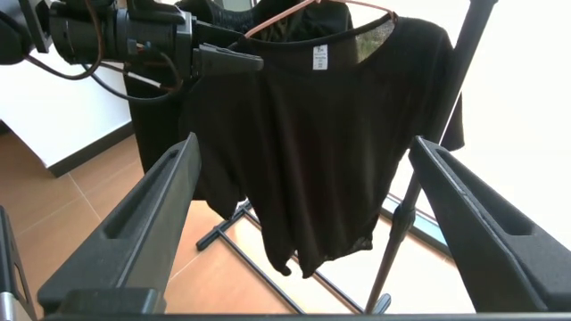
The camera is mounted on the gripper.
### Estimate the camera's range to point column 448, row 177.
Approx. 11.2 centimetres

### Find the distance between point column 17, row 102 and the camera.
Approx. 137.8 centimetres

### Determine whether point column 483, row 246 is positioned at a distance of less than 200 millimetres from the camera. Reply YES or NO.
YES

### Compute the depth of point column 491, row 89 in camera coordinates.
Approx. 89.6 centimetres

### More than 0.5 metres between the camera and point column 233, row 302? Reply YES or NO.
YES

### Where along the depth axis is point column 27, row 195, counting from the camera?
Approx. 155.1 centimetres

